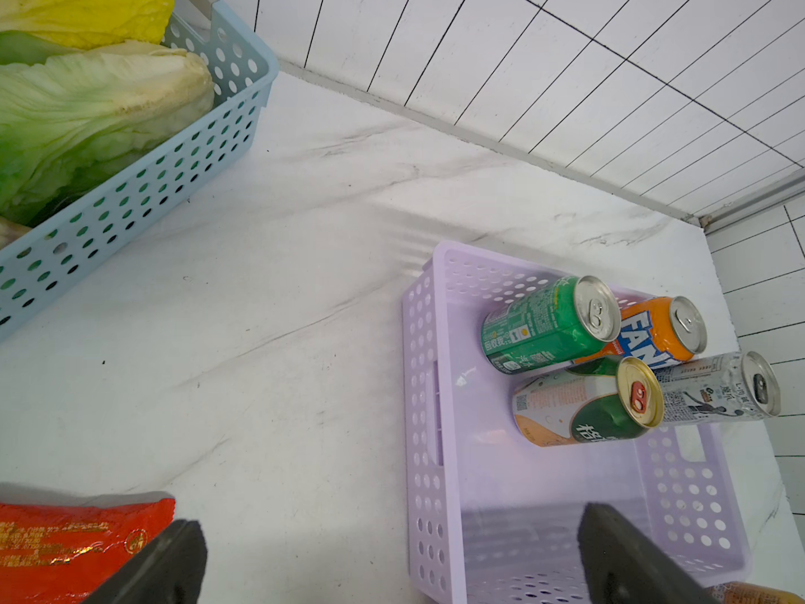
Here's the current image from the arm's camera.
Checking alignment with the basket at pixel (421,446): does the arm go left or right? Right
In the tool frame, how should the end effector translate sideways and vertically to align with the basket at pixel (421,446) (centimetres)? Right: 4.1cm, down: 12.7cm
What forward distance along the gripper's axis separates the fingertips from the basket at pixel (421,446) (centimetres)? 15.6cm
